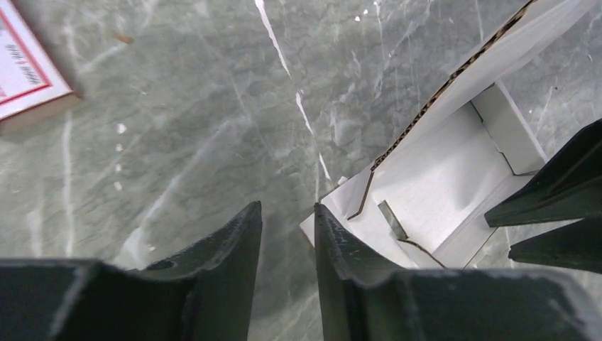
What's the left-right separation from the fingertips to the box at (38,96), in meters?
From here, 0.110m to the left.

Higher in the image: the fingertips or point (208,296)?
In the image, the fingertips appear higher than point (208,296).

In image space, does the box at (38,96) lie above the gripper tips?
Yes.

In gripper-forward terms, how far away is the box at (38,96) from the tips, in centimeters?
Roughly 2.9cm ahead of the tips.

